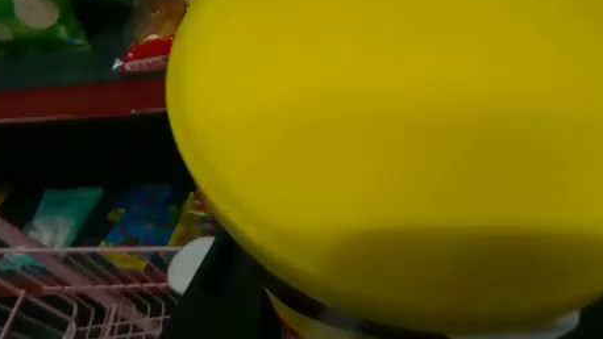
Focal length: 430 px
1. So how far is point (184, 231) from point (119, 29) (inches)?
15.9 inches
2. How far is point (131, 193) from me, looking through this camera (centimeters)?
101.4 centimeters
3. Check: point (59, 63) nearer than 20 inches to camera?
No
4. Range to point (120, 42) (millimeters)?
644 millimeters
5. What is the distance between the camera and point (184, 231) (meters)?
0.892 meters
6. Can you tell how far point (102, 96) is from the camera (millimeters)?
558 millimeters
